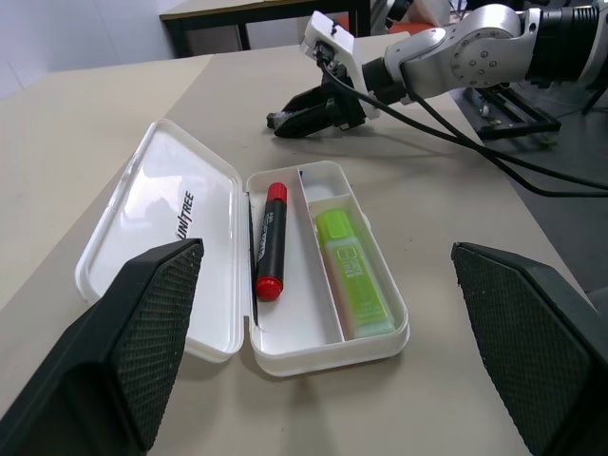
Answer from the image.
[request] Tell me how far into the scene the spot at x=522, y=401 sits, measured from the camera. (in millimeters)
[reply] 71
[request] Distance of the spot at x=262, y=290 from the lens, in millimeters?
[reply] 226
[request] Between the spot at x=384, y=368 and the spot at x=349, y=126, what's closest to the camera?
[reply] spot at x=384, y=368
